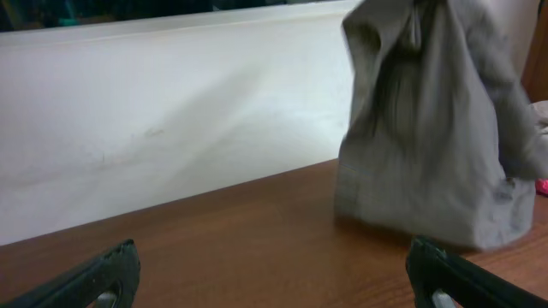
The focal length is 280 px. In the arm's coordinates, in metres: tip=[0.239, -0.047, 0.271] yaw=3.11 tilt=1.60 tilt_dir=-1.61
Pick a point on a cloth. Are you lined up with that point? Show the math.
Cloth: at (476, 172)
Going straight down, the gripper lands: below the picture
Offset right in the picture ≈ 0.261 m
Offset up in the picture ≈ 0.255 m
Picture right, in the arm's axes = (cos(yaw), sin(yaw)) = (cos(3.11), sin(3.11)) = (-1.000, 0.032)
Picture up, in the arm's axes = (-sin(yaw), cos(yaw)) = (-0.032, -1.000)
Move = offset right * picture right + offset up * picture up = 0.261 * (-1.000, 0.032) + 0.255 * (-0.032, -1.000) = (-0.269, -0.247) m
Target = tip + move = (0.239, -0.047) + (-0.269, -0.247) = (-0.030, -0.294) m
Distance to move = sqrt((-0.269)^2 + (-0.247)^2) = 0.365 m
Lined up (within 0.02 m)? 0.365 >= 0.02, so no
